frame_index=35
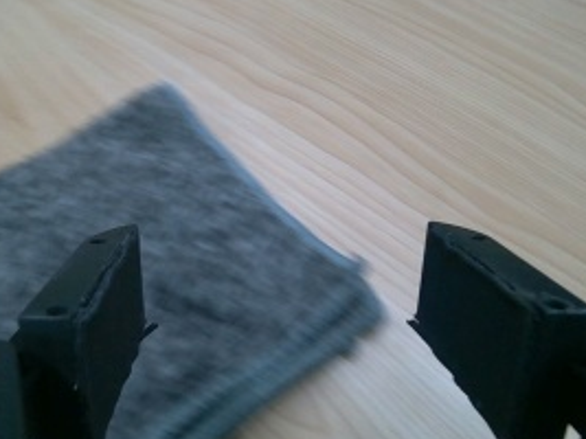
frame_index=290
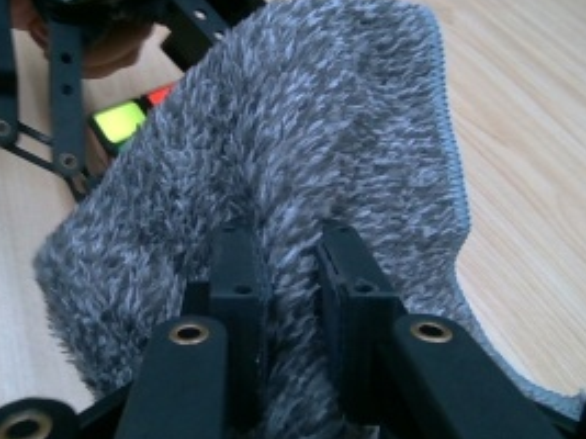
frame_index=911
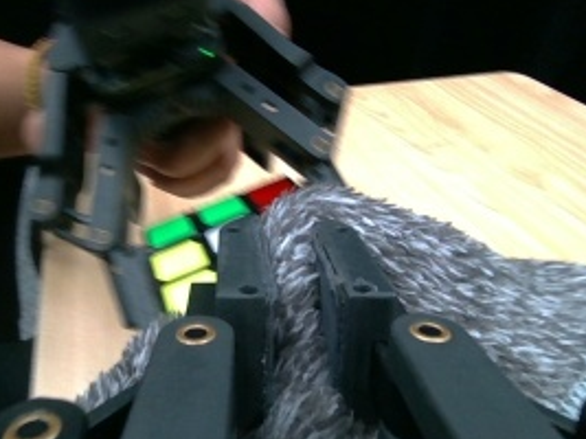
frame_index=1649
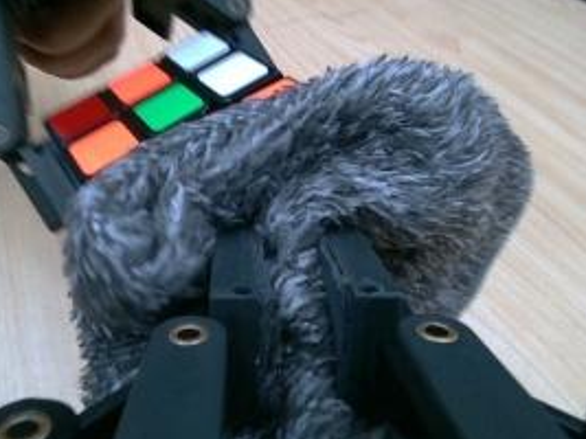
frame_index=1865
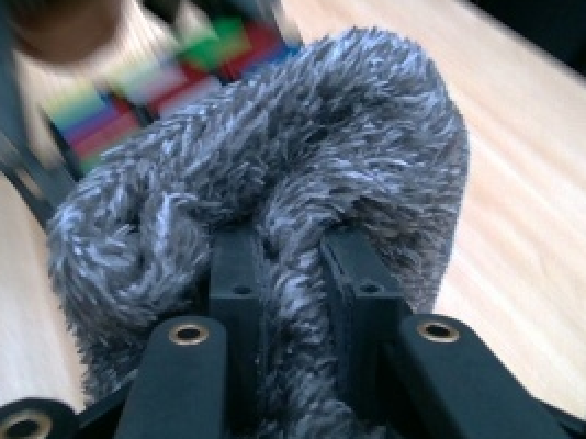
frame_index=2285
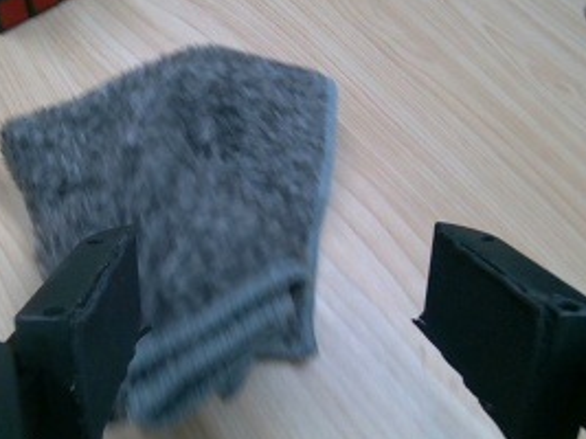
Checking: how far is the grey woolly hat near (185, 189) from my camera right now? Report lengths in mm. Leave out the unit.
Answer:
161
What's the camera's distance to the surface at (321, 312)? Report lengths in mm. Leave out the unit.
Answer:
189
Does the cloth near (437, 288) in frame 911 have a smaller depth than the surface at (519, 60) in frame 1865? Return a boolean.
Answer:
True
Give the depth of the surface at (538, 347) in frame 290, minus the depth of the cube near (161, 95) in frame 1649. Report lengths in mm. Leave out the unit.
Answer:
105
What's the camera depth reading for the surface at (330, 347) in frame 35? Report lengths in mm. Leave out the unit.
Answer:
171
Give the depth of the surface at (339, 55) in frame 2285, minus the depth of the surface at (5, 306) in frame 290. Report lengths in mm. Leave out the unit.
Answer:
75
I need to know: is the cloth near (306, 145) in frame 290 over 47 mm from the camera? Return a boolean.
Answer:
True
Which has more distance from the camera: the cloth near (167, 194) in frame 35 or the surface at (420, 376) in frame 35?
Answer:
cloth near (167, 194) in frame 35
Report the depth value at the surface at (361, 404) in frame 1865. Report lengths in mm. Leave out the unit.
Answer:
80
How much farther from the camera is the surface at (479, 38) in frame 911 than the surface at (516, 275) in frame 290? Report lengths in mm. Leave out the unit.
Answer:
1095
